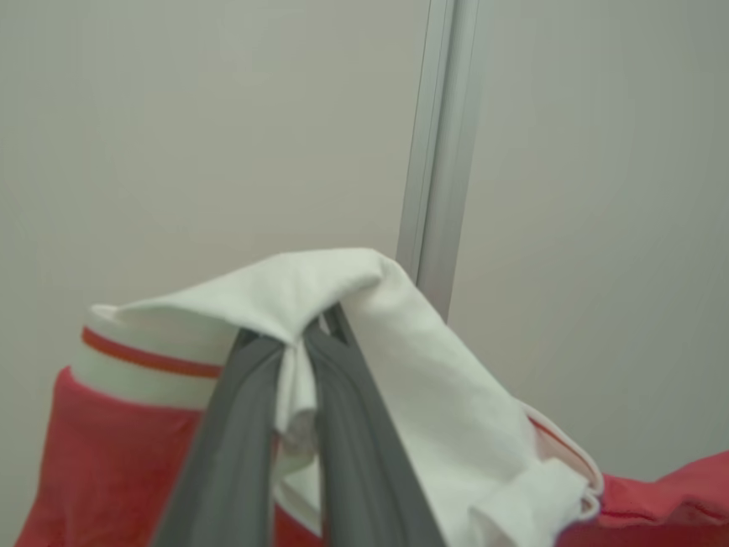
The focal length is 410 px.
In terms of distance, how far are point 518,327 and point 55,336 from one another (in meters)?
0.45

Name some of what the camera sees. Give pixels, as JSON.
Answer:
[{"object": "white collar", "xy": [439, 385]}]

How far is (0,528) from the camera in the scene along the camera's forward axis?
0.958 feet

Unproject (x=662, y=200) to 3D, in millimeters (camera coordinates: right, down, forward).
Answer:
(348, -87, 521)

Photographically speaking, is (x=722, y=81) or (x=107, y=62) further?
(x=722, y=81)

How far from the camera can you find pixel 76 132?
11.76 inches

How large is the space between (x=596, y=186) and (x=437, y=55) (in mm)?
243

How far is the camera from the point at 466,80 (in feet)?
1.30

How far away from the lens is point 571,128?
0.45 meters

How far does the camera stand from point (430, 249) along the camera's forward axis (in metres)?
0.43

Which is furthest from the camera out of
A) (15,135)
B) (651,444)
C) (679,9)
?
(651,444)

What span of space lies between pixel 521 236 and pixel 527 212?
27 millimetres

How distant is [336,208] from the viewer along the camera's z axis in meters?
0.39

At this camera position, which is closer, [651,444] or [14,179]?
[14,179]

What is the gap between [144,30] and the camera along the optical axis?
31.4 centimetres

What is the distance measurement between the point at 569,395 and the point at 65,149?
57.2 cm

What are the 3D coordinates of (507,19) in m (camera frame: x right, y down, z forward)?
(0.135, -0.240, 0.394)

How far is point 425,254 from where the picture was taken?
1.418 ft
